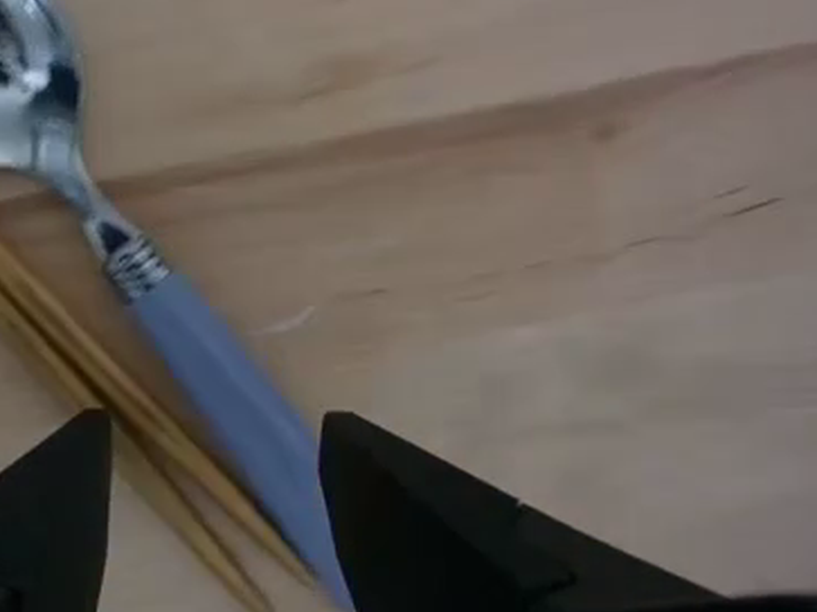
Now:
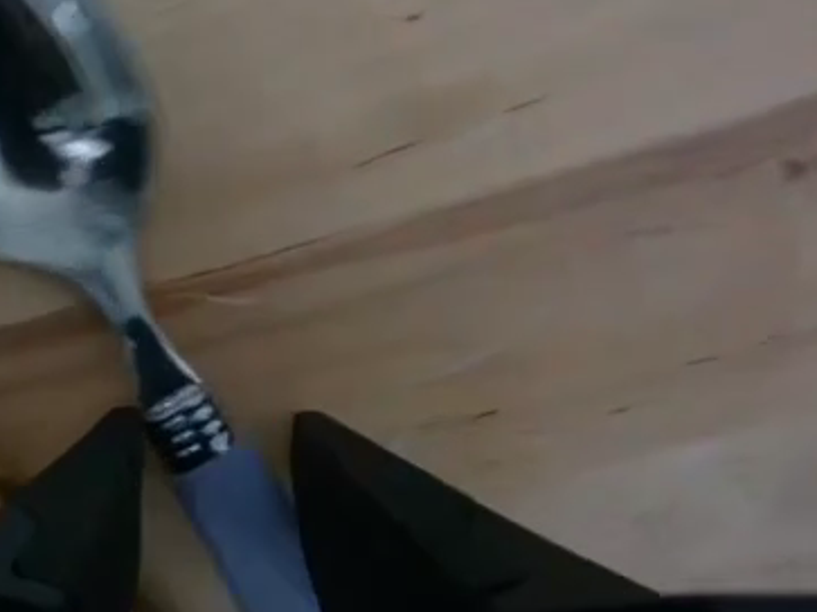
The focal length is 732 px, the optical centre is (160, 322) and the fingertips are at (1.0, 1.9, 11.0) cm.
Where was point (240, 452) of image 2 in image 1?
[178, 282]
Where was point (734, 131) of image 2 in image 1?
[561, 102]
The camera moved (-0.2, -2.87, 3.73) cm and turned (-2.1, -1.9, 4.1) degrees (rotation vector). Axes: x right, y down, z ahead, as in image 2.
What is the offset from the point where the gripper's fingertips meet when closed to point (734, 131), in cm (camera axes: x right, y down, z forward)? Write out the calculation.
Same point in image 1: (561, 102)
Lens distortion: small
With the camera's turn undone = (561, 102) rotated by (2.1, 1.9, -4.1) degrees = (580, 38)
Shift in x = 580 - 734 = -154 px
Pixels from centre = 580 - 160 = 420 px
Depth = (focal length * move right - pixels from centre * move ahead) / shift = (732 * (-0.2) - 420 * 3.73) / (-154) = (-146.4 - 1566.6) / (-154) = -1713 / (-154) = 11.1 cm
Right of the camera = (x - centre x) * depth / focal length = (734 - 160) * 11.1 / 732 = 8.7 cm
Down from the camera = (y - centre y) * depth / focal length = (131 - 322) * 11.1 / 732 = -2.9 cm
From the fingertips = (right, down, depth) - fingertips = (8.7, -2.9, 11.1) - (1.0, 1.9, 11.0) = (7.7, -4.8, 0.1) cm
Between the fingers? no
